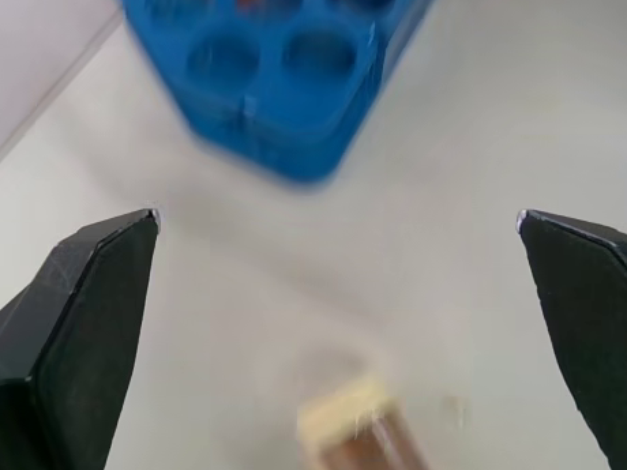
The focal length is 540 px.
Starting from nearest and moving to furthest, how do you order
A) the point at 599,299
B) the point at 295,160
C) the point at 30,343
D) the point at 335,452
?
1. the point at 30,343
2. the point at 599,299
3. the point at 335,452
4. the point at 295,160

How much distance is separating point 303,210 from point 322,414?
87 millimetres

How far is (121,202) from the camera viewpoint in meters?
0.237

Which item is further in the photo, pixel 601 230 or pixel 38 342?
pixel 601 230

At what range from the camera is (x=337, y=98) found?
195mm

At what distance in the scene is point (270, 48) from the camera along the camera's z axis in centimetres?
19.8

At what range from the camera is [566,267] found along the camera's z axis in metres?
0.091

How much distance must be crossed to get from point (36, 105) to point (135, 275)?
0.216 metres

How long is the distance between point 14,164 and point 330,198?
0.500 feet

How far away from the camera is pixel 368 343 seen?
0.205m

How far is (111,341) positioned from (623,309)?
0.072 meters

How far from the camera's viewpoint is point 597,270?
0.081m

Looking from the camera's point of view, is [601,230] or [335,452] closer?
[601,230]

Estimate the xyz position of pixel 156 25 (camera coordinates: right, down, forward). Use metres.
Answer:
(-0.063, -0.084, 0.207)

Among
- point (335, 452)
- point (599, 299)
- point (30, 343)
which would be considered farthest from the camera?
point (335, 452)

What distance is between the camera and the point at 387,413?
0.175 m

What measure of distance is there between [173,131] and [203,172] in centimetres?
2.8

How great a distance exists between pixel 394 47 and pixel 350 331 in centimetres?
11.9

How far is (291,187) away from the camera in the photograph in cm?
23.4

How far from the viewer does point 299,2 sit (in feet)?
0.687

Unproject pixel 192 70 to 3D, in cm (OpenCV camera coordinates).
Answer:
(-4.6, -6.4, 20.2)

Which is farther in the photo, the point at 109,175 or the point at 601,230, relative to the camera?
the point at 109,175

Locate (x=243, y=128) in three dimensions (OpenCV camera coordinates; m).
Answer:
(-0.027, -0.041, 0.205)
